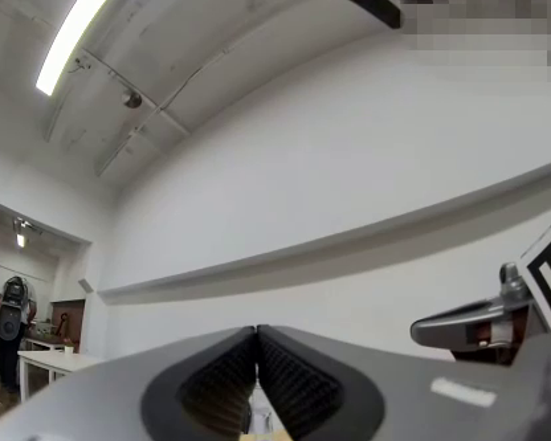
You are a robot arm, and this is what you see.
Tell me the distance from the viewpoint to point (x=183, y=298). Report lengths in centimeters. 129.3 centimeters.
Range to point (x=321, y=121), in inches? 45.4 inches.
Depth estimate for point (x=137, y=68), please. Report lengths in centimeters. 142.0 centimeters.
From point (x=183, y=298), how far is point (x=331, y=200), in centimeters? 120.1 centimeters.
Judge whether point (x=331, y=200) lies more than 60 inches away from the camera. No.
